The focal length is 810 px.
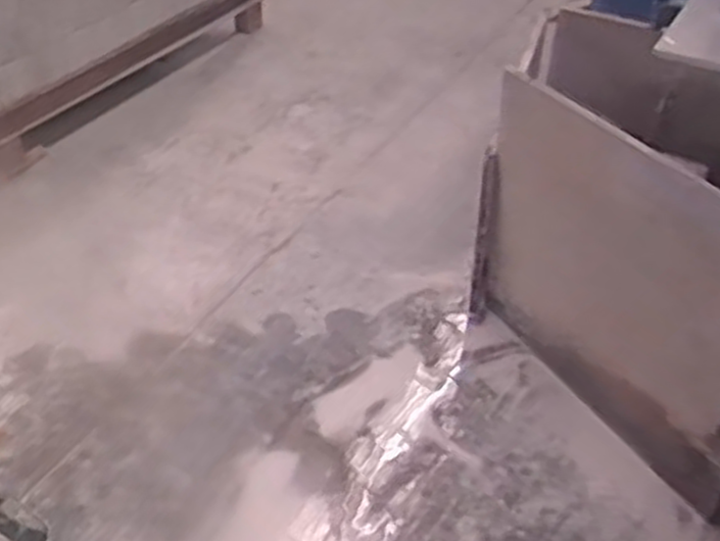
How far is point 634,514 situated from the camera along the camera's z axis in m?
1.449

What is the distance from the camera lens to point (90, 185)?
2.040 meters

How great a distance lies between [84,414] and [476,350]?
785mm

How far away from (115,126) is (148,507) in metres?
1.234

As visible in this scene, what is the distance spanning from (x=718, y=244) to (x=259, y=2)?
1.763 m

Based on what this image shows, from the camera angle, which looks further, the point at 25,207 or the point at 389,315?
the point at 25,207

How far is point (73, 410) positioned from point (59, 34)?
3.557 feet

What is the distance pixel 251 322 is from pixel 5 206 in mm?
804

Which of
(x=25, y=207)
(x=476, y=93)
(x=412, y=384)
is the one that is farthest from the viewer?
(x=476, y=93)

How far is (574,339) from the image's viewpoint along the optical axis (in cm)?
152.2

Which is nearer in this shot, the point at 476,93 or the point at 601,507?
the point at 601,507

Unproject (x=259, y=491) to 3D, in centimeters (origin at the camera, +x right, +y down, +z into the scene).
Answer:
(-17.9, 38.3, 144.9)

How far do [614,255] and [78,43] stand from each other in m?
1.528

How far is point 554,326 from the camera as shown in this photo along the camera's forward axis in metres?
1.553

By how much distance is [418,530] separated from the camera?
4.643 ft

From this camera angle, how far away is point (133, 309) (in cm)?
174.9

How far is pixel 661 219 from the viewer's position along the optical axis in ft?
3.991

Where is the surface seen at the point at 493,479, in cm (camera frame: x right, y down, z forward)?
(21.7, 34.8, 147.3)

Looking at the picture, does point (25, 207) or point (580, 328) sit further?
point (25, 207)

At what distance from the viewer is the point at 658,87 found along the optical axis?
1.935 metres

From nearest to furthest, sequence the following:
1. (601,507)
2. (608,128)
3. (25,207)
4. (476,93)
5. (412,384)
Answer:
(608,128), (601,507), (412,384), (25,207), (476,93)

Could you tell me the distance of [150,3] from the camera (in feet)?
7.309

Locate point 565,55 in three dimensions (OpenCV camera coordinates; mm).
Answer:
(481, -515, 2000)
